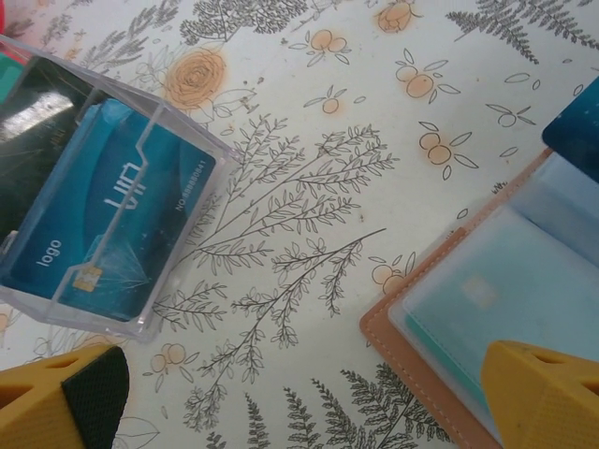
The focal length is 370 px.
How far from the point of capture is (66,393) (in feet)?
0.24

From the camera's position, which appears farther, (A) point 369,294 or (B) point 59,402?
(A) point 369,294

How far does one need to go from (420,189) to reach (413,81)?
0.181 feet

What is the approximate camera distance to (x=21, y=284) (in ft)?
0.49

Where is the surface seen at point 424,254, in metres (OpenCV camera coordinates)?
(0.054, 0.013, 0.153)

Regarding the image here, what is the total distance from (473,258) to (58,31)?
0.32m

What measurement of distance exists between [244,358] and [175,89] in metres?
0.16

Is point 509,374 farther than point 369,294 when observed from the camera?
No

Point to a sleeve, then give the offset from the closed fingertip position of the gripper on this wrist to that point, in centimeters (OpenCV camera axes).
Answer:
(487,299), offset (6.8, -0.8, 3.9)

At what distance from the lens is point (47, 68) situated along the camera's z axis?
6.39 inches

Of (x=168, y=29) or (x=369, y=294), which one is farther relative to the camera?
(x=168, y=29)

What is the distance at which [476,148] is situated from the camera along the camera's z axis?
158 millimetres

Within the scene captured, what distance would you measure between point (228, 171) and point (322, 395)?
0.11 metres

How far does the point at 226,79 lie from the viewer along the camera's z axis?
210 mm

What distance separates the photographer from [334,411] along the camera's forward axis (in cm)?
14.6

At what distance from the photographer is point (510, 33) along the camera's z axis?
16.8cm

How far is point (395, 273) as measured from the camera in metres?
0.15

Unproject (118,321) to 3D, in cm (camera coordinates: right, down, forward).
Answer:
(-8.2, 4.5, 16.9)
